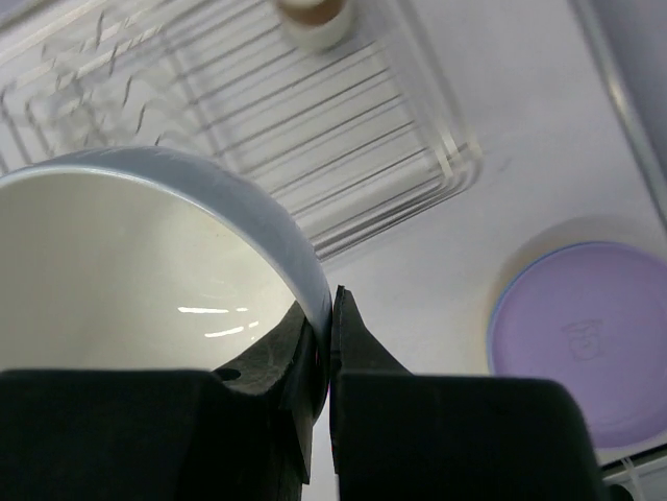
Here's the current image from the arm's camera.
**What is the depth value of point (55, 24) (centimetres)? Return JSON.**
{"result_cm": 44.5}

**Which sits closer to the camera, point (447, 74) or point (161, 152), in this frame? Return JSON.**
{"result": "point (161, 152)"}

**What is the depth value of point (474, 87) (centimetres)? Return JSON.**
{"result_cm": 42.7}

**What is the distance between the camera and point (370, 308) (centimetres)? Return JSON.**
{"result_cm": 44.4}

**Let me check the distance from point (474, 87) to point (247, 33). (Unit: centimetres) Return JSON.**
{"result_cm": 25.0}

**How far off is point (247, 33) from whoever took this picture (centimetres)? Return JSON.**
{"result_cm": 44.1}

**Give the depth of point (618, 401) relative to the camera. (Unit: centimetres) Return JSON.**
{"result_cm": 39.8}

